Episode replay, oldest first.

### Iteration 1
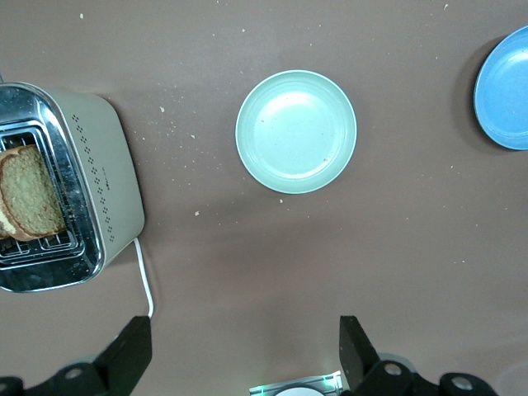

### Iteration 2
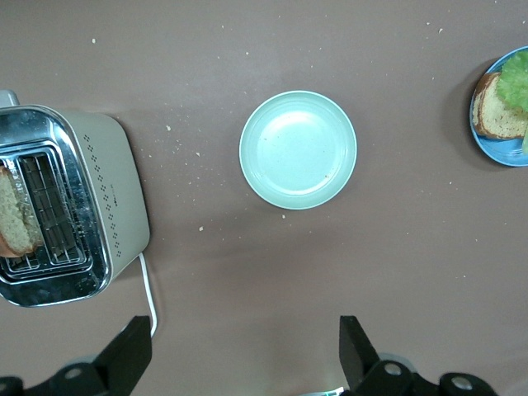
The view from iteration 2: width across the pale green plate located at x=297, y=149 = 20.2 centimetres
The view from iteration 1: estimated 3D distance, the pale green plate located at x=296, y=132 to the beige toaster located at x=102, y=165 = 30.3 centimetres
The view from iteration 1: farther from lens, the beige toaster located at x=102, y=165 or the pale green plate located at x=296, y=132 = the pale green plate
